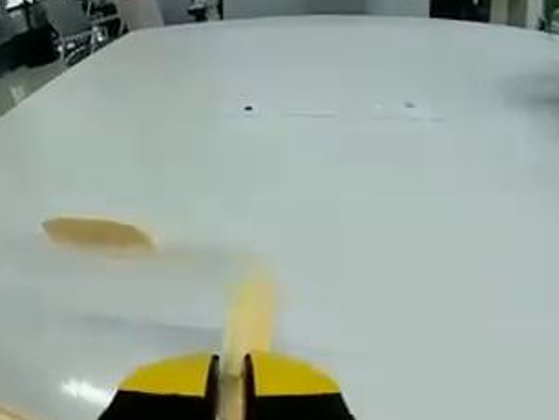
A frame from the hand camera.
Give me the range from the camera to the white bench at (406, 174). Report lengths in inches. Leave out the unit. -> 14.1
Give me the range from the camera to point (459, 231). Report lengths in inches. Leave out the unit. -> 11.6
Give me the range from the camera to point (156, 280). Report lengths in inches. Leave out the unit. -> 10.5
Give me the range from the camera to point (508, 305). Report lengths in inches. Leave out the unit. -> 9.1
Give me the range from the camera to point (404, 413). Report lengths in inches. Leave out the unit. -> 7.3
